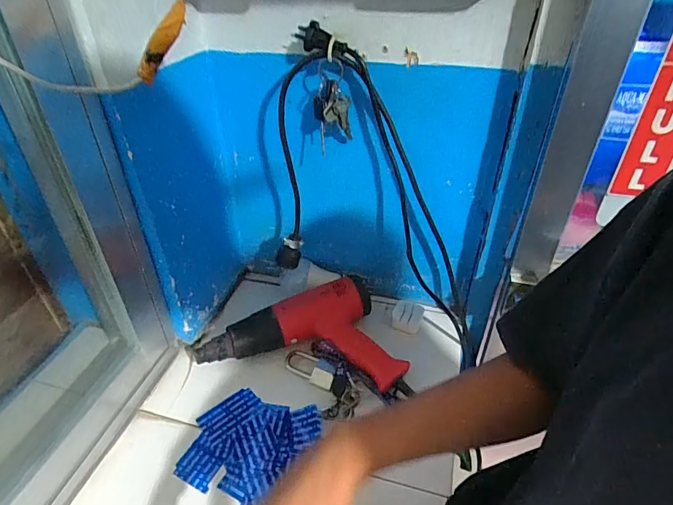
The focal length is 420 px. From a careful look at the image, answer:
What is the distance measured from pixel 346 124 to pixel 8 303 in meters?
0.588

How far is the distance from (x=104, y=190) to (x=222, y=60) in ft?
0.724

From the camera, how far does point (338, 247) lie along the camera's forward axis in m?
0.708

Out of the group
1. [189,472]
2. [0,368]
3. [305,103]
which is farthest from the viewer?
[0,368]

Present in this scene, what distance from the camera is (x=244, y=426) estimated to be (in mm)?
555

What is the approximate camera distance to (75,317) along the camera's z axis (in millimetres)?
698

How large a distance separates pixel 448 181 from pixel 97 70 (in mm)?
430

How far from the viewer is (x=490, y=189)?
22.95 inches

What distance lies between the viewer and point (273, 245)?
745 millimetres

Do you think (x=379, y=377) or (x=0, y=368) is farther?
(x=0, y=368)

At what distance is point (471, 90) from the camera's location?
0.492m

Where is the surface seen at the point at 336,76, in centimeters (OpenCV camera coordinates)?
(0.0, -21.7, 52.2)

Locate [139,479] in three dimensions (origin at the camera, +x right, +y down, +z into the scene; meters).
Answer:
(-0.234, 0.269, 0.503)

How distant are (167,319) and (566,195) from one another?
1.862ft

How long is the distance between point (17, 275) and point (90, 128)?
0.363 metres

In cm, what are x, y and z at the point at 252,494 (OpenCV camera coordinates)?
(-9.7, 28.0, 49.0)

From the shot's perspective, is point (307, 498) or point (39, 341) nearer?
point (307, 498)

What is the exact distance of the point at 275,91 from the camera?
0.575m

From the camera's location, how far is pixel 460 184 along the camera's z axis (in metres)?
0.584

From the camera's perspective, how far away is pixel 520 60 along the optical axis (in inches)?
18.90

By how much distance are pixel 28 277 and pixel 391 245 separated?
57.7 cm

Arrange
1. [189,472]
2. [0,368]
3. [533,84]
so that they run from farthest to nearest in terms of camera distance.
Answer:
[0,368] → [189,472] → [533,84]

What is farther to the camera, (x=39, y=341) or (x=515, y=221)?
(x=39, y=341)
